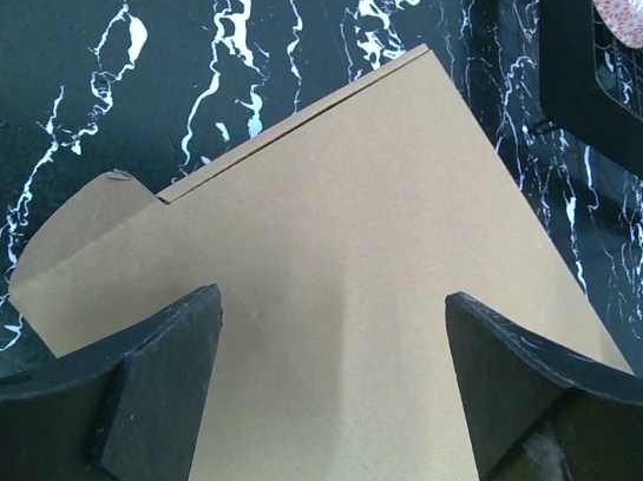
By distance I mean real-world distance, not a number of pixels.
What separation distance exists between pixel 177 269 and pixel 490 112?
1.011 feet

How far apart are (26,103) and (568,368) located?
0.777 ft

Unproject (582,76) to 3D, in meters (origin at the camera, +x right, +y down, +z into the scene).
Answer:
(0.203, -0.128, 0.347)

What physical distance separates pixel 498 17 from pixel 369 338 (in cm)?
36.2

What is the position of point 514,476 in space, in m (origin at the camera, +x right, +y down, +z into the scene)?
(0.039, 0.048, 0.091)

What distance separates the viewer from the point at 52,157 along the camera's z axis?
21.2 cm

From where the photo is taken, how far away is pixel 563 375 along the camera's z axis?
79 mm

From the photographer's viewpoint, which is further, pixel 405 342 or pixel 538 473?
pixel 405 342

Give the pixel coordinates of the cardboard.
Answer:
(332, 297)

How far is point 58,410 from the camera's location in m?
0.065

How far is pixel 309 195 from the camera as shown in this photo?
20.1cm

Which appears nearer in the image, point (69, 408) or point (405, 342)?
point (69, 408)

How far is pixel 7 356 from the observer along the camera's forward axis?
18.7cm

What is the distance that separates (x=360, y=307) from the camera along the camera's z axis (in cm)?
20.1

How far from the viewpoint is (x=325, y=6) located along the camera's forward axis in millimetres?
314

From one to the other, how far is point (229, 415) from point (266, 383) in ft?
0.056

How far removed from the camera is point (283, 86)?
28.2 cm
